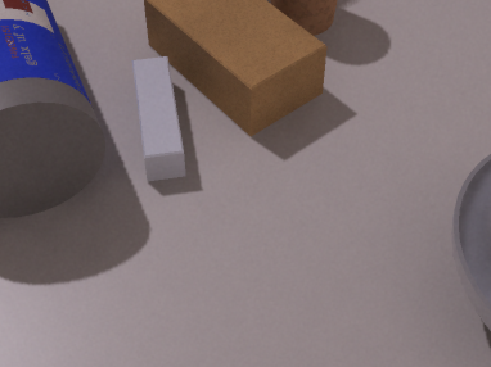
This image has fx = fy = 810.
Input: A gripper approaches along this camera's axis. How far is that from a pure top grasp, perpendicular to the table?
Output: 39 degrees.
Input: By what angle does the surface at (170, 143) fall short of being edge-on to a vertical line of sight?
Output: 90 degrees.
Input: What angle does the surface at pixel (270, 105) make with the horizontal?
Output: 90 degrees.
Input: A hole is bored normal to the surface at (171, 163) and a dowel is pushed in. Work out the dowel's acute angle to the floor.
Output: 0 degrees.
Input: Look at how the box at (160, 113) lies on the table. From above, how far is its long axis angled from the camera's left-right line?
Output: 80 degrees.
